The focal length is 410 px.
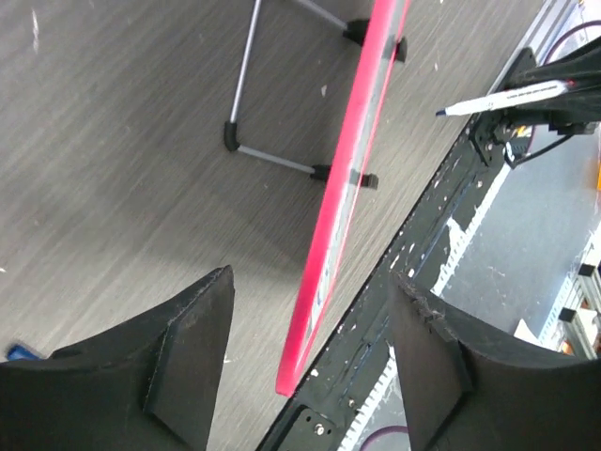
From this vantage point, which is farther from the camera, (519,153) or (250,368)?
(519,153)

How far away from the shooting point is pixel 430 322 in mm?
93

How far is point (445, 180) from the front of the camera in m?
0.540

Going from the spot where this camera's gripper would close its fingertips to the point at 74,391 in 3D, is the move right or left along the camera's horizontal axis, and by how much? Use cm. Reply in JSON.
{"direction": "left", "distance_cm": 3.3}

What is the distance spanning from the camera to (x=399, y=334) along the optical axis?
5.02 inches

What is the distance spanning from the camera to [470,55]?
0.541 m

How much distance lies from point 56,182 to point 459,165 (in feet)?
1.558

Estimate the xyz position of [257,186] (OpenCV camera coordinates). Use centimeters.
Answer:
(-3.9, -3.6, 38.0)

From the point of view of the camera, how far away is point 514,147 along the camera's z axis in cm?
62.4

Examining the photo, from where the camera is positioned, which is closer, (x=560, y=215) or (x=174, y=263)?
(x=174, y=263)

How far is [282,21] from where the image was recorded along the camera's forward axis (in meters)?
0.372

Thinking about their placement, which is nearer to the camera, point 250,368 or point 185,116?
point 185,116

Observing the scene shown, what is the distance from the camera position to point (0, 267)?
0.276 meters

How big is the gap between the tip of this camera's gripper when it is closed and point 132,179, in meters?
0.219

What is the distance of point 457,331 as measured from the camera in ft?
0.285

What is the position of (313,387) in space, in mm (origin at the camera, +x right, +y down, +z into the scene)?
(14, 180, 448)

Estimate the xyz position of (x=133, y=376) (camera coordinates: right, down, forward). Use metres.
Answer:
(-0.029, 0.026, 0.071)

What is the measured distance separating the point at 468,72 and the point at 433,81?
0.257ft

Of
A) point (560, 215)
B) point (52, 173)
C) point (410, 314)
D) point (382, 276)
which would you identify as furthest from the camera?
point (560, 215)

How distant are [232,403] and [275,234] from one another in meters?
0.169

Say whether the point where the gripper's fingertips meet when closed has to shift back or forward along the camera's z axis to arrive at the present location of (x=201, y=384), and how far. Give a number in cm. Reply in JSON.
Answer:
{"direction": "back", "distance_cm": 3.9}

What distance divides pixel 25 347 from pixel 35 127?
0.153 metres

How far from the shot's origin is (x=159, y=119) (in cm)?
32.2

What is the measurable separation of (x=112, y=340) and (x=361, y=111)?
0.343 feet

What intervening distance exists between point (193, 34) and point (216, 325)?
280 mm

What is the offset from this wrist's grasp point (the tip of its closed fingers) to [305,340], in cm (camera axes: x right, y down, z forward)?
(-0.1, 2.5, 0.4)

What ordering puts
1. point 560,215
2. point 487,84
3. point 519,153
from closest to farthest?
1. point 487,84
2. point 519,153
3. point 560,215
